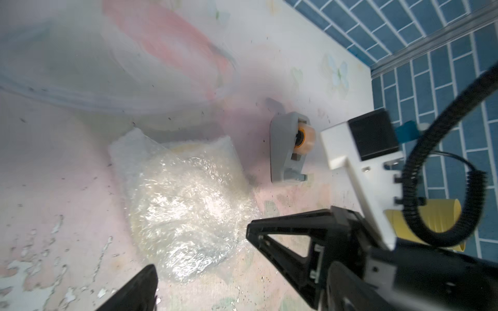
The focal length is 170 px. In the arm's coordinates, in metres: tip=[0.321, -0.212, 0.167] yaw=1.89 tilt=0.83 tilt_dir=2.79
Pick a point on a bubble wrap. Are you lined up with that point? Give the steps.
Bubble wrap: pixel (191, 203)
Where the gripper would land if lowered vertically: (180, 220)
Error right in the picture ≈ 0.013 m
Error up in the picture ≈ 0.018 m
Picture right, in the arm's axes = (cos(yaw), sin(yaw)) = (cos(1.89), sin(1.89)) = (-0.314, 0.949)
Picture up, in the arm's axes = (-sin(yaw), cos(yaw)) = (-0.949, -0.314)
Move = error right · picture right + error up · picture up = 0.013 · (-0.314, 0.949) + 0.018 · (-0.949, -0.314) = (-0.021, 0.007) m
New position = tip + move = (0.321, -0.212) + (-0.021, 0.007) = (0.300, -0.205) m
Distance to move = √((-0.021)² + 0.007²) = 0.022 m
Lined up (within 0.02 m)? 0.022 ≥ 0.02, so no
